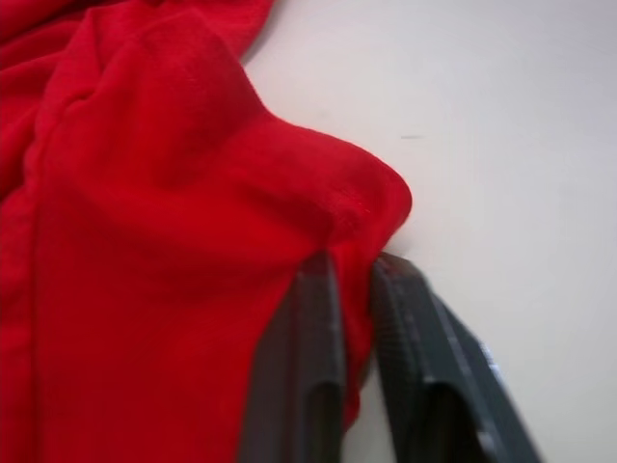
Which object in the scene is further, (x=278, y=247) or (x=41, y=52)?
(x=41, y=52)

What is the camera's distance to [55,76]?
133mm

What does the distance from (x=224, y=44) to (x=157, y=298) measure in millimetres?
76

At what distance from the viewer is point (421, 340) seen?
0.208 feet

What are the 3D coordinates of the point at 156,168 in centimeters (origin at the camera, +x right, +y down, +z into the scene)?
(-4.6, -1.9, 11.4)

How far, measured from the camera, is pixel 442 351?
0.062 meters

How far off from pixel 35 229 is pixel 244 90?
0.074 metres

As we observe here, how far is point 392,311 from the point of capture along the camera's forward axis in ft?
0.225

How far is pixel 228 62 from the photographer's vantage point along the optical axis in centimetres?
11.2

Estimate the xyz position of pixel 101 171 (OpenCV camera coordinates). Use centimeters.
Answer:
(-6.2, -1.8, 11.3)

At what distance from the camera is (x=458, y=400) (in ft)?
0.189

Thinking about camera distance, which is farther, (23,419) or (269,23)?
(269,23)

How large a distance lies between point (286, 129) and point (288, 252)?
0.116ft

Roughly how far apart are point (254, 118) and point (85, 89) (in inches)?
2.47

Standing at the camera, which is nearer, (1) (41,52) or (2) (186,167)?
(2) (186,167)

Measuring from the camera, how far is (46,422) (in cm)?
9.7

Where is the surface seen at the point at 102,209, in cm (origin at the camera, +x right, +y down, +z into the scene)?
(-5.9, -0.6, 10.8)

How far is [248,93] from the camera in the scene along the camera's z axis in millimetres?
115

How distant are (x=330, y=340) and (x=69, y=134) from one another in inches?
4.14

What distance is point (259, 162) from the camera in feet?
0.353

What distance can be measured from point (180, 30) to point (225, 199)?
56 mm
